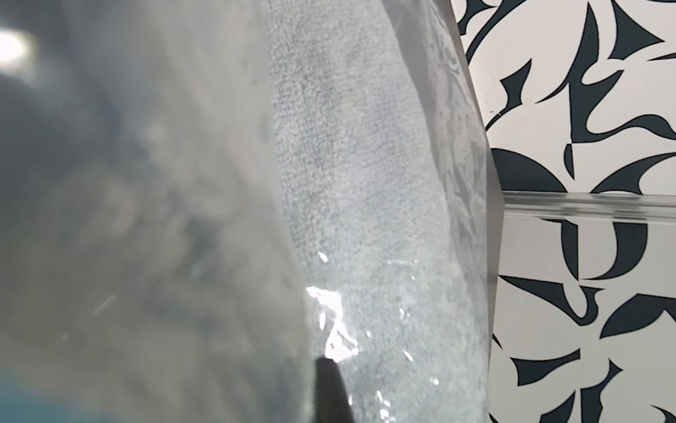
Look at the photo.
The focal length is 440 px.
Input: Distance from camera to the spot at (525, 306): does it exceed 200 cm? (yes/no)
Output: no
Input: How far from the camera would you say the spot at (553, 335) is? Reply in plain English.
Output: Close to 84.1 cm.
Input: From this vantage point, how far off is the spot at (535, 202)? Reply in plain English.
Output: 94.2 cm.
Input: How far away from the viewer does the spot at (570, 172) sit? Reply in plain English.
Output: About 86.8 cm from the camera.
